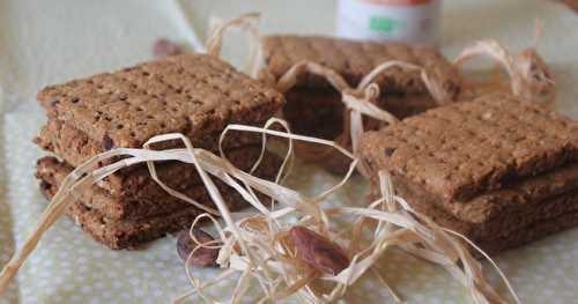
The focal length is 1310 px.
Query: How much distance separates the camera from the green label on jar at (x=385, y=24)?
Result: Somewhere near 0.529 m.
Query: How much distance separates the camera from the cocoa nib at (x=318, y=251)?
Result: Somewhere near 0.382 m.
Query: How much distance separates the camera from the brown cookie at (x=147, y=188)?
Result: Somewhere near 0.402 m.
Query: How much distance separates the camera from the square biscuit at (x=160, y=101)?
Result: Somewhere near 0.414 m.
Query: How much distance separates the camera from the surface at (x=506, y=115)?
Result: Somewhere near 0.429 m.
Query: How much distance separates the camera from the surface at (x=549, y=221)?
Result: Somewhere near 0.420 m.
